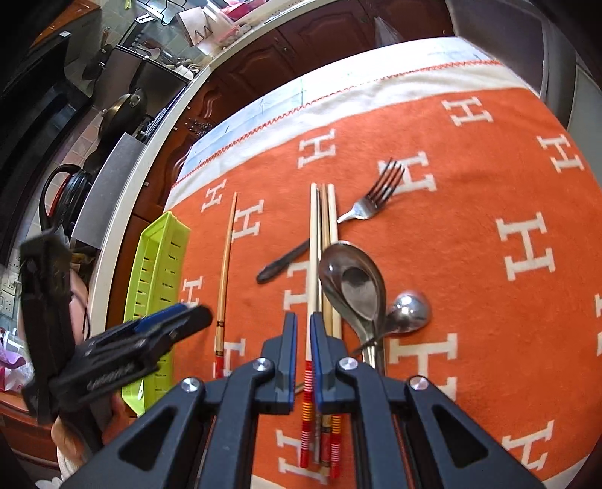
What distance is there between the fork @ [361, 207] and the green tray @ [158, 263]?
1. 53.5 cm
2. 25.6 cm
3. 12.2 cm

2

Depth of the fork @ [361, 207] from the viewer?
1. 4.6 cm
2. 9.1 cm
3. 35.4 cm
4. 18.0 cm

4

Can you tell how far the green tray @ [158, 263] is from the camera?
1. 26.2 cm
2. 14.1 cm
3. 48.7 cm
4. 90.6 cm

1

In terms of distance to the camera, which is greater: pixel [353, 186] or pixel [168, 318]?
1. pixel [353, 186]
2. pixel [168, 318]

1

